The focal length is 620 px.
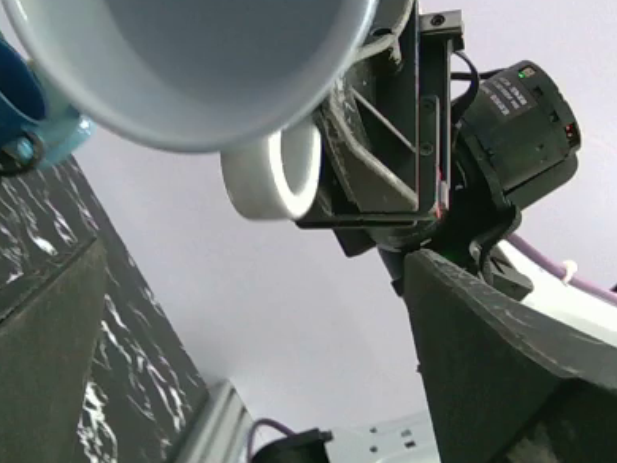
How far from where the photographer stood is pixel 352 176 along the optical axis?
20.3 centimetres

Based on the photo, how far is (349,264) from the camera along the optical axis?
2.691 ft

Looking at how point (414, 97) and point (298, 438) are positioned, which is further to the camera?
point (298, 438)

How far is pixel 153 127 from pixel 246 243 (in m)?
0.697

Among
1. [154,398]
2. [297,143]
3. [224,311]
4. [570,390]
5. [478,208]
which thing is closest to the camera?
[570,390]

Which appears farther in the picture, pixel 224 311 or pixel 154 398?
pixel 224 311

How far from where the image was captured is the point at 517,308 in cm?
11.0

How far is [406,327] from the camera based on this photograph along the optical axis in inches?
32.89

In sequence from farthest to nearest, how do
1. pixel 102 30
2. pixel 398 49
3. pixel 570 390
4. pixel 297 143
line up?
1. pixel 398 49
2. pixel 297 143
3. pixel 102 30
4. pixel 570 390

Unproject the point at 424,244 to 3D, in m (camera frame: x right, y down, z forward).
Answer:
(0.064, 0.007, 0.352)

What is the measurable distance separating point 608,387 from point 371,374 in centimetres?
79.5

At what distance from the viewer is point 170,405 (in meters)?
0.660

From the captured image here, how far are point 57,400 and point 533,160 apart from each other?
26.9cm

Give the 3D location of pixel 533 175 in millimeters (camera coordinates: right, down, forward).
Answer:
(116, -30, 326)

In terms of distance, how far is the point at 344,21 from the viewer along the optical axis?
4.66 inches

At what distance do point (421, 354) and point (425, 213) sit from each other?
0.309 ft

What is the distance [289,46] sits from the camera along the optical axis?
13.5 centimetres

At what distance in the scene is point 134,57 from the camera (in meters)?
0.134

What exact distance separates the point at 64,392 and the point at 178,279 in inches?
28.61

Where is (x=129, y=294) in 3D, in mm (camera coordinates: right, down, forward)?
(-204, 71, 698)

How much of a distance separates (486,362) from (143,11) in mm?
104

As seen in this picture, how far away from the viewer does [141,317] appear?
699 mm

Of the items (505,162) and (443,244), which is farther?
(443,244)
